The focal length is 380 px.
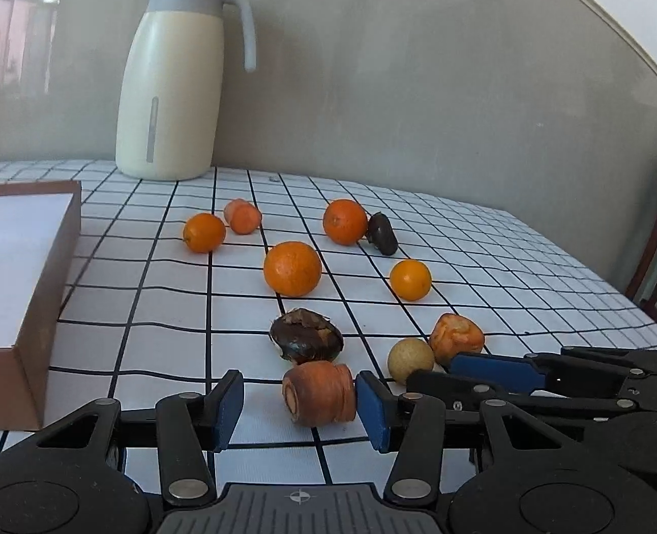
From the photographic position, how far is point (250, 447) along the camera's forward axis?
0.488ft

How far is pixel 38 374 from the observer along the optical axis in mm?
127

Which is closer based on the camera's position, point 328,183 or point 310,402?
point 310,402

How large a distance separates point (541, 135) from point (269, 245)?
682 millimetres

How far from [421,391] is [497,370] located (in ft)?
0.152

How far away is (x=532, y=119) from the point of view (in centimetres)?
67.4

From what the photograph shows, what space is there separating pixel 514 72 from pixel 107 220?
0.736 meters

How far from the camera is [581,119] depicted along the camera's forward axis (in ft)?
2.308

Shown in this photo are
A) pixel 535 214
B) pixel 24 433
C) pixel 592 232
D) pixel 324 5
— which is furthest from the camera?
pixel 592 232

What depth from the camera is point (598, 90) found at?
2.226ft

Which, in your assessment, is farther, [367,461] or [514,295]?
[514,295]

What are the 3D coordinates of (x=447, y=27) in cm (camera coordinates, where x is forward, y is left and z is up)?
(55.1, -21.6, 42.2)

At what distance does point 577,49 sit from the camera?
61.6 cm

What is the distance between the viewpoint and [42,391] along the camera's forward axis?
0.425 ft

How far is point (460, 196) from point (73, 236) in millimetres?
658

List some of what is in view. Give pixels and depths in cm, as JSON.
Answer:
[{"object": "orange chunk", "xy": [320, 392], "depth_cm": 15.5}, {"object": "brown cardboard box", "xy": [47, 293], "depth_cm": 15.6}, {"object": "cream thermos jug", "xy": [171, 84], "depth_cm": 39.0}, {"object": "small yellow round fruit", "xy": [410, 360], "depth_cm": 20.0}]

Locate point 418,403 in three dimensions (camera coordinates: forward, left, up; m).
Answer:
(0.097, -0.025, -0.037)

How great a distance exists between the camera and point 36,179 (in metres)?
0.375
